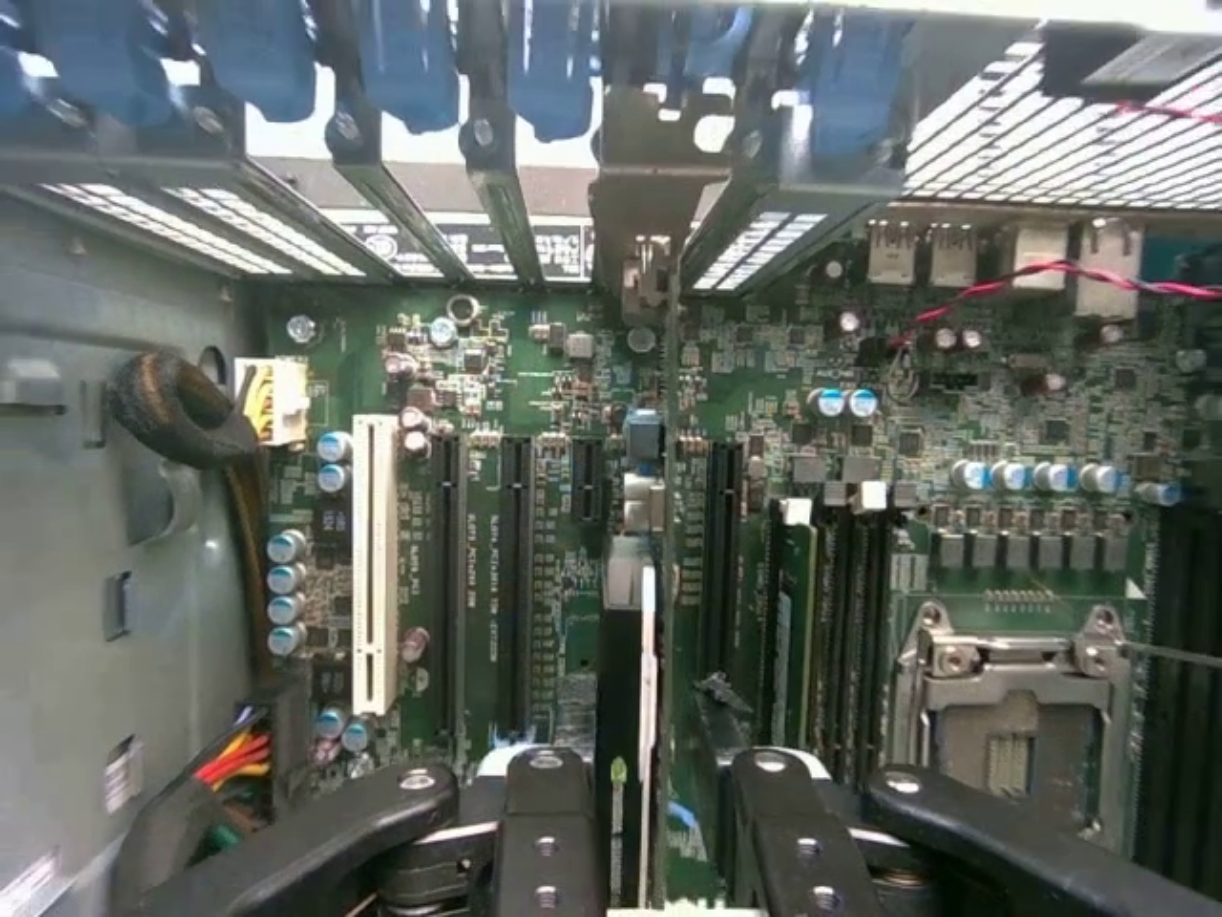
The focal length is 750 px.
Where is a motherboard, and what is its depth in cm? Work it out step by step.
Position in the image: (898, 501)
Opposite edges: (269, 609), (1158, 538)
Size in pixels = √((1158 - 269)² + (609 - 538)²) = 892 px
Real size ≈ 27.3 cm
Distance from the camera = focal length · real size / size in pixels = 750 · 27.3 / 892 = 23.0 cm
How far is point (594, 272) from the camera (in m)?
0.202
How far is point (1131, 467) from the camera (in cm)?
23.2
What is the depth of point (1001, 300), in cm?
21.8
